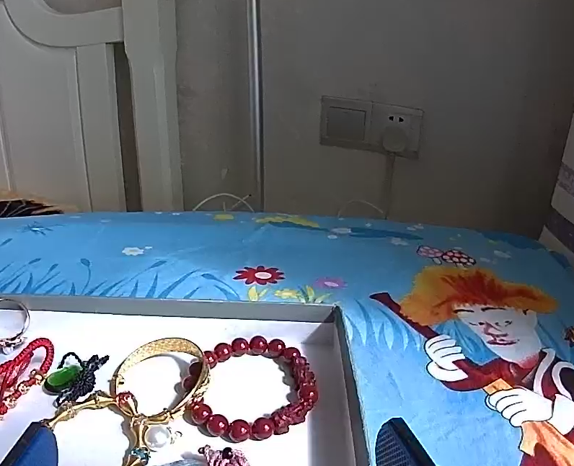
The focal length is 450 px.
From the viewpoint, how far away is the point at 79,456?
7.45 inches

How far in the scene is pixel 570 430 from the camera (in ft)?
0.735

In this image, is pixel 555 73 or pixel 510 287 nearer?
pixel 510 287

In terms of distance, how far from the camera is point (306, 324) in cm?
28.2

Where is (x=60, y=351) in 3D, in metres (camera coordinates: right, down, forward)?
(-0.148, 0.075, 0.258)

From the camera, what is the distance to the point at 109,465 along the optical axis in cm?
18.7

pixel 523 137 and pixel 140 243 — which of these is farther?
pixel 523 137

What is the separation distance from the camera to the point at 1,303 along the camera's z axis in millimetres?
268

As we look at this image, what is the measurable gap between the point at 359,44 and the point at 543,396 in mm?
619

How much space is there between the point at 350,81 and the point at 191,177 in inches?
14.04

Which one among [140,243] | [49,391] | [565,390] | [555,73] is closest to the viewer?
[49,391]

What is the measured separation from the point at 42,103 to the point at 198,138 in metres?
0.349

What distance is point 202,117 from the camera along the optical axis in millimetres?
808

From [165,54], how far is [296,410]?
2.266 ft

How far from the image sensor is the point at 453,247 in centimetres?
45.8

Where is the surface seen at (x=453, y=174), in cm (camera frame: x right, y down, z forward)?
(29.6, -11.1, 74.9)

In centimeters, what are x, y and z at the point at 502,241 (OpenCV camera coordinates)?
(25.8, 0.1, 48.9)

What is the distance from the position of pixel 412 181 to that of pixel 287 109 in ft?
0.828

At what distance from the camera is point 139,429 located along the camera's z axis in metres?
0.201

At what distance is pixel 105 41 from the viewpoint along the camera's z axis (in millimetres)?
725

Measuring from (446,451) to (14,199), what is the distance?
3.127 ft

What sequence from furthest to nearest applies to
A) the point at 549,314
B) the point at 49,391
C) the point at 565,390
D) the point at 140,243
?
the point at 140,243 > the point at 549,314 > the point at 565,390 > the point at 49,391

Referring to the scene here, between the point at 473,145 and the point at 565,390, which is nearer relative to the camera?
the point at 565,390
